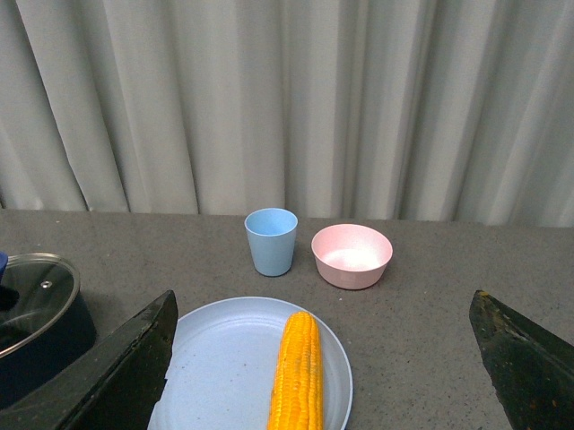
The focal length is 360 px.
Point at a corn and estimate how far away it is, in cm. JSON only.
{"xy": [298, 389], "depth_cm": 32.7}
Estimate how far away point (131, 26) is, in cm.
53.6
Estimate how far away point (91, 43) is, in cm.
58.4
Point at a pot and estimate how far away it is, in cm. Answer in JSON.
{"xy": [47, 324], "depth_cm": 35.8}
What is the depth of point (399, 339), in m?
0.44
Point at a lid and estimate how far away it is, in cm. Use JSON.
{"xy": [40, 282], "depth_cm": 44.6}
